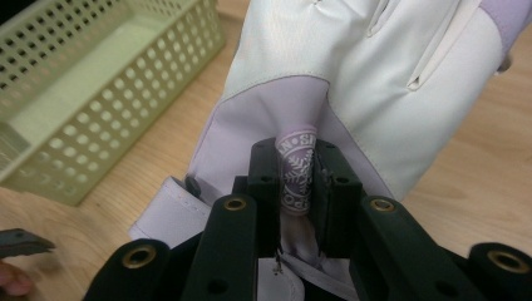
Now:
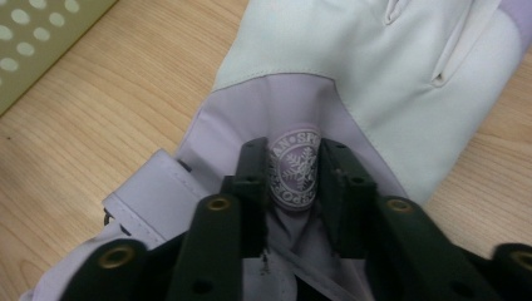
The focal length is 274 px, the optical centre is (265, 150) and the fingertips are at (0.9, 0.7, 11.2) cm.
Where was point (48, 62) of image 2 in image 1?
[124, 149]
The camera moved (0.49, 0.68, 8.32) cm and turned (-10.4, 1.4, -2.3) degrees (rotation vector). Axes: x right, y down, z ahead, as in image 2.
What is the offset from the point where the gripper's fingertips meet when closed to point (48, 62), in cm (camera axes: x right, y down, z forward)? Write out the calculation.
In image 1: (124, 149)
Lens distortion: small
With the camera's turn undone = (124, 149) rotated by (10.4, -1.4, 2.3) degrees = (114, 92)
Disparity in x = 114 − 48 = 66 px
Pixels from centre = 114 − 265 = -151 px
Depth = (focal length × move right − pixels from centre × move ahead) ÷ disparity = (274 × 0.49 − (-151) × 8.32) ÷ 66 = (134.26 − (-1256.32)) ÷ 66 = 1390.58 ÷ 66 = 21.1 cm
Right of the camera ≈ -16.9 cm
Down from the camera ≈ -6.9 cm
From the fingertips = (right, down, depth) − fingertips = (-16.9, -6.9, 21.1) − (0.9, 0.7, 11.2) = (-17.8, -7.6, 9.9) cm
Would the fingertips close on that exact spot? no
